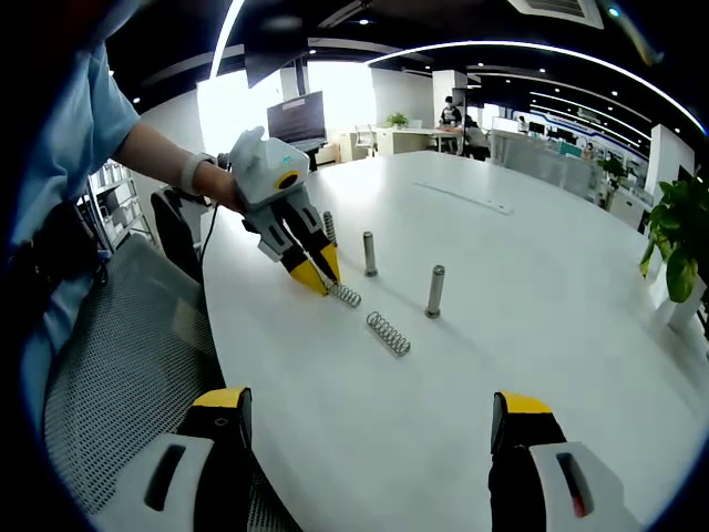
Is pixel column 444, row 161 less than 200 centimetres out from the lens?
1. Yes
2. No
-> 1
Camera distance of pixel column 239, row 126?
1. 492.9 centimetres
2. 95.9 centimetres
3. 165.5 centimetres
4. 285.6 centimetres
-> 4
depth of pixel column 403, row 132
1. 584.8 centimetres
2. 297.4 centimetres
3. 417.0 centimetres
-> 2
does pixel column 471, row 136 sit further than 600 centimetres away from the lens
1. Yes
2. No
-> 2
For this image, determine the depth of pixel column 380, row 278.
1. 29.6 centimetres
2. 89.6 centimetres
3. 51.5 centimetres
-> 1
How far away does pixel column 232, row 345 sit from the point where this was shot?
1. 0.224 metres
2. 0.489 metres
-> 1
